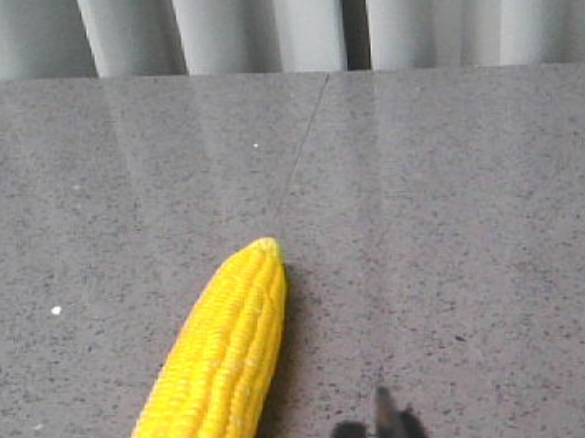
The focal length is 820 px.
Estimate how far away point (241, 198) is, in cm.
56.3
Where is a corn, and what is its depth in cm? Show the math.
Position in the image: (215, 380)
Edge pixels: (166, 359), (266, 395)
Size in the image = √((266 − 166)² + (395 − 359)²) = 106 px
Physical size ≈ 4.6 cm
Depth = focal length × physical size ÷ size in the image = 820 × 4.6 ÷ 106 = 35.6 cm
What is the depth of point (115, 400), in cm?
40.6
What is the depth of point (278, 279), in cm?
42.6
